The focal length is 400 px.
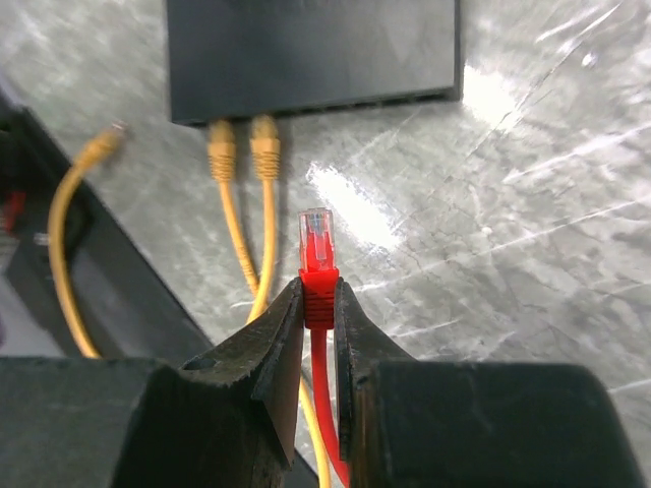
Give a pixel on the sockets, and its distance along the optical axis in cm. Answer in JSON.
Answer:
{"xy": [346, 101], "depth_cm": 19.0}

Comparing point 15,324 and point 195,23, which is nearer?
point 195,23

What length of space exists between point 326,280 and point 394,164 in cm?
9.2

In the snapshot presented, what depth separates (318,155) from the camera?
8.78 inches

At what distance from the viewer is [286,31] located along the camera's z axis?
0.196 m

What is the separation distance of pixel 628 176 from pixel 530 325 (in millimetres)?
78

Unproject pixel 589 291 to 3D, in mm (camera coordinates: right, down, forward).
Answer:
(116, 22, 179)

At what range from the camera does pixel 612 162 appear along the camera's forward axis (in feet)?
0.560

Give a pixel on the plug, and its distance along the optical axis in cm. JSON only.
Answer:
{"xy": [316, 242], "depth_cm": 14.0}

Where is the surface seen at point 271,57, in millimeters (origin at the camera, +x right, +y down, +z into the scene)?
(-31, -93, 201)

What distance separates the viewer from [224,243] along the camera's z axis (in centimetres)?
25.4

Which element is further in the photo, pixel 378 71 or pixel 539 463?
pixel 378 71

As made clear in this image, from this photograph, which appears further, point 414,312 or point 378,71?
point 414,312

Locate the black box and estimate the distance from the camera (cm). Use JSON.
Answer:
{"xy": [306, 52], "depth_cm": 19.3}

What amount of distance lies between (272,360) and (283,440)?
2.2cm

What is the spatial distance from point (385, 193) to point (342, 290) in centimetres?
9.3

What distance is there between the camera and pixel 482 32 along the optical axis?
18.5 cm

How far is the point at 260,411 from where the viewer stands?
65 millimetres

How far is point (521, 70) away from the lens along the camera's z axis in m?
0.181

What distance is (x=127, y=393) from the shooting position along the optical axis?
3.2 cm
